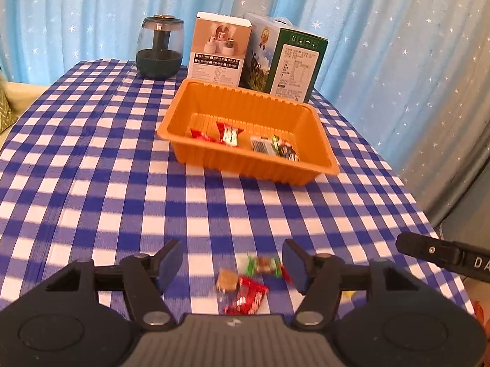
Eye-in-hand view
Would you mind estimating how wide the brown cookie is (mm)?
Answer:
Just about 23 millimeters.
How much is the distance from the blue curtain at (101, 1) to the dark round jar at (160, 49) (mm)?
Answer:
roughly 477 millimeters
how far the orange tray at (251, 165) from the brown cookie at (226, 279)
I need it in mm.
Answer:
That's roughly 182 millimeters.
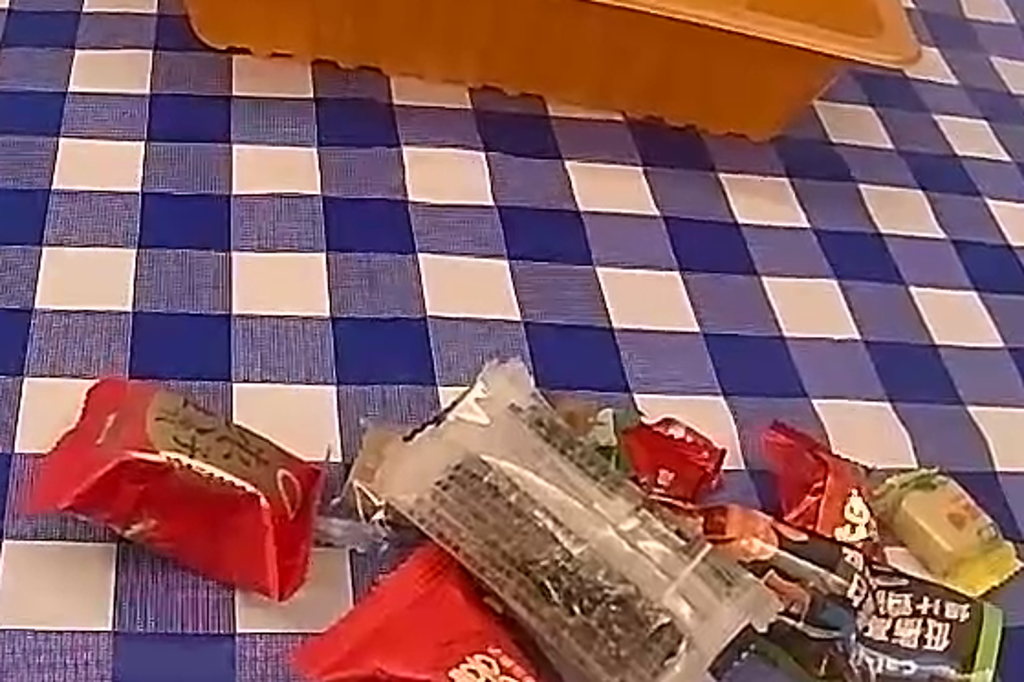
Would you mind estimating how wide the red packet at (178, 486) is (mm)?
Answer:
Just about 36 millimeters.
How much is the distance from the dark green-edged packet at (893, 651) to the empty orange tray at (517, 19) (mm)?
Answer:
roughly 240 millimeters
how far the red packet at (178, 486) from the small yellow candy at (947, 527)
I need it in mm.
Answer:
That's roughly 204 millimeters.
